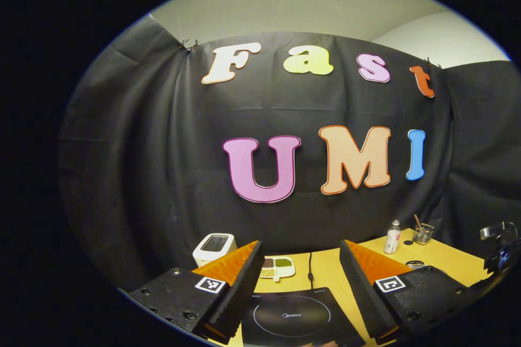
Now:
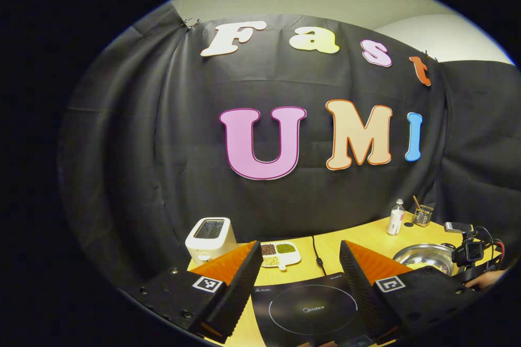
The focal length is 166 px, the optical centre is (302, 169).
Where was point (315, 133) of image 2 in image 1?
[311, 159]
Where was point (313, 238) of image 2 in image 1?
[310, 254]
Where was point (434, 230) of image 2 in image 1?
[434, 248]
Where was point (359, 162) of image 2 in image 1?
[356, 186]
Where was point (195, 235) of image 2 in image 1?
[202, 248]
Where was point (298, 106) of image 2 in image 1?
[293, 135]
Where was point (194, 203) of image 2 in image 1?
[204, 220]
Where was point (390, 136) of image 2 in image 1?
[388, 157]
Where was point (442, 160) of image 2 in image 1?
[449, 175]
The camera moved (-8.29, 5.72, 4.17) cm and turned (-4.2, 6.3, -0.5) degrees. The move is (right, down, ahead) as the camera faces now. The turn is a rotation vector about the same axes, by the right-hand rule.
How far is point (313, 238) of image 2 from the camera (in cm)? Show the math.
In image 1: (310, 254)
Lens distortion: too large to triangulate
Depth ≈ 63.2 cm
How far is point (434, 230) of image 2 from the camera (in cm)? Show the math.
In image 1: (434, 248)
Lens distortion: too large to triangulate
Depth ≈ 56.3 cm
